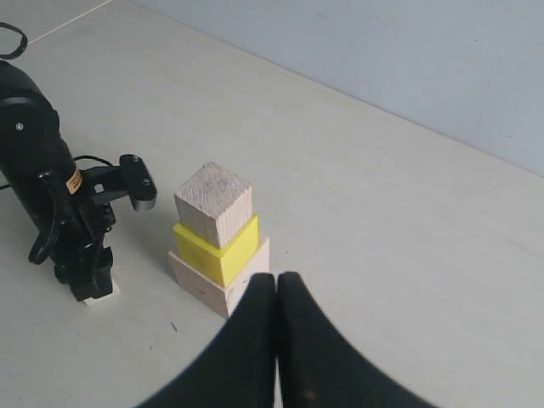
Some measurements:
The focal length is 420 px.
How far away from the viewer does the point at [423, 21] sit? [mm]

580

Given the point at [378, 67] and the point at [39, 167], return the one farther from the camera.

point at [378, 67]

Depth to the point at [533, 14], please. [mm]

492

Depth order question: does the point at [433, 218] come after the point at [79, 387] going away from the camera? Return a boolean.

true

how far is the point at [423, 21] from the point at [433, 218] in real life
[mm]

272

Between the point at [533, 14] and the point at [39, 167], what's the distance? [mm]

552

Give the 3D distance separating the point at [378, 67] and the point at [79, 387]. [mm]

598

